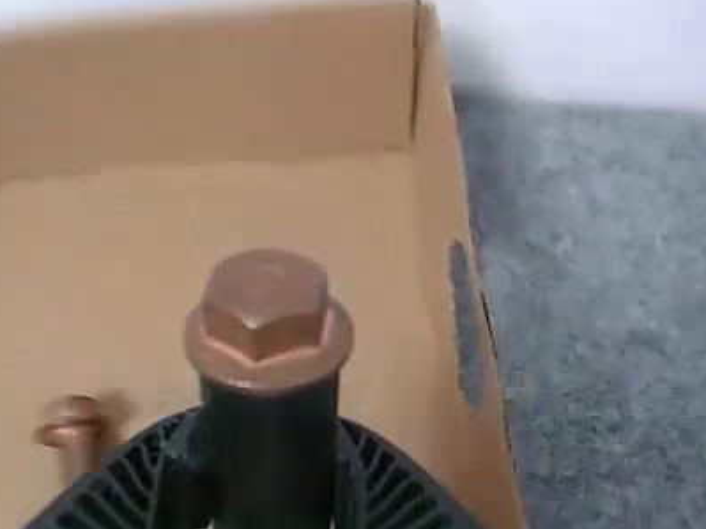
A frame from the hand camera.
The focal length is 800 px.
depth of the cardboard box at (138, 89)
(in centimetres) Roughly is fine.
26
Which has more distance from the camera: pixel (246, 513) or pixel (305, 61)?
pixel (305, 61)
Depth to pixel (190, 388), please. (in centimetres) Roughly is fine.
25
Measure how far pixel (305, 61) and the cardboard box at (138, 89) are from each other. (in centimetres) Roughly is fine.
6
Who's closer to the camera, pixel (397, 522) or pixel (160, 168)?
pixel (397, 522)
